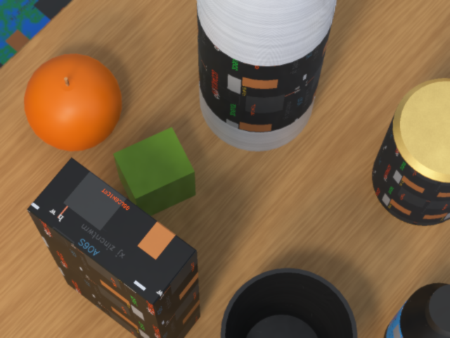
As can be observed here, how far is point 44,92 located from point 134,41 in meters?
0.11

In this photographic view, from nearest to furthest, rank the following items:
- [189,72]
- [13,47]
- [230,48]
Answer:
[230,48], [189,72], [13,47]

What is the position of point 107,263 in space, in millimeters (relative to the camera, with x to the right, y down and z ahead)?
(-66, 53, 608)

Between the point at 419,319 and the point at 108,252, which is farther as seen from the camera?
the point at 419,319

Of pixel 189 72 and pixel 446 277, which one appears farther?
pixel 189 72

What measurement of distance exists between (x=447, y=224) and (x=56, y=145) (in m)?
0.29

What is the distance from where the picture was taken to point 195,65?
33.57 inches

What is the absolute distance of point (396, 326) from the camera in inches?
28.64

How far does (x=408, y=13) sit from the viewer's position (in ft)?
2.85

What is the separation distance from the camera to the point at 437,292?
670 mm

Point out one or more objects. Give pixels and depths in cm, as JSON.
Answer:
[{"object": "box", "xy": [118, 255], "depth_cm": 61.0}]

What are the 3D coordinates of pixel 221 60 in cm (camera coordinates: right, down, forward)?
(-0.2, -6.9, 69.8)

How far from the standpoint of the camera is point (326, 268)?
0.80 m

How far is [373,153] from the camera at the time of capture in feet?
2.73

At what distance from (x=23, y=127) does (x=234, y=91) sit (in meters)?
0.19

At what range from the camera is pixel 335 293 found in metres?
0.72

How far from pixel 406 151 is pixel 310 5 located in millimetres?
144

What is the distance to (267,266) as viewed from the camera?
2.627 feet
